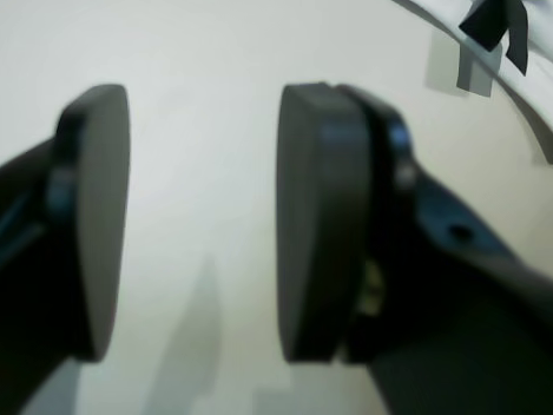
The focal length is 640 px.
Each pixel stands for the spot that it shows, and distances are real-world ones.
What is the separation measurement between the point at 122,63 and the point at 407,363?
0.537 feet

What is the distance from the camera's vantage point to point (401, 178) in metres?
0.085

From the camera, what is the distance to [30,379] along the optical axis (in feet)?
0.304

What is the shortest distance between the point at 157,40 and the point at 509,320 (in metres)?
0.184

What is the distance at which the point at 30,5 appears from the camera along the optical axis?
20.9 cm

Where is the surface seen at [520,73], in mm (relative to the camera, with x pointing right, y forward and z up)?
(106, 287, 59)

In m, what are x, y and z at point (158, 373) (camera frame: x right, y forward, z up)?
(-0.039, 0.209, -0.053)

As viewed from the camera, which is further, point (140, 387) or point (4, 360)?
point (140, 387)

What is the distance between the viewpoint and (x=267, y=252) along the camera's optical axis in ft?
0.759

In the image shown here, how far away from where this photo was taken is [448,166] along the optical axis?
10.66 inches

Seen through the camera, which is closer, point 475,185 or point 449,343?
point 449,343

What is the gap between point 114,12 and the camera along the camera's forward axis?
0.726 feet

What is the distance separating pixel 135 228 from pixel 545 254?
0.579 feet

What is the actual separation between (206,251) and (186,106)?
5.2 cm

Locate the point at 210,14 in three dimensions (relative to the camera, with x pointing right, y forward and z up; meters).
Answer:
(-0.025, 0.236, 0.073)

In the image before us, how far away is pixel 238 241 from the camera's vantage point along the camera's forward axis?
0.228m

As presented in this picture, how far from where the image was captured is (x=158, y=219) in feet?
0.711

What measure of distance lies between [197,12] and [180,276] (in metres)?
0.098

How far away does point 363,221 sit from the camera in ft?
0.281

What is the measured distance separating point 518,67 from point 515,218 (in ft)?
0.213

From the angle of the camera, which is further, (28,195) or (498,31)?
(498,31)
